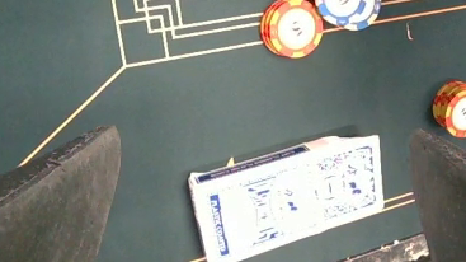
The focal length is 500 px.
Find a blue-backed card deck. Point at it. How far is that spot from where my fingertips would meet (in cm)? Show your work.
Where the fingertips would meet: at (262, 141), depth ≈ 14.9 cm
Blue-backed card deck: at (259, 204), depth ≈ 34.9 cm
Forward = object depth − fingertip depth = 34.9 − 14.9 = 20.0 cm
Right of the fingertips ≈ -0.5 cm
Down from the fingertips ≈ 6.9 cm
Straight-line distance = √(forward² + right² + down²) = √(20.0² + (-0.5)² + 6.9²) = 21.2 cm
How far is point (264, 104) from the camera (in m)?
0.356
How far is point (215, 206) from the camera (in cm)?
33.7
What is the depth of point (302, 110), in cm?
36.8
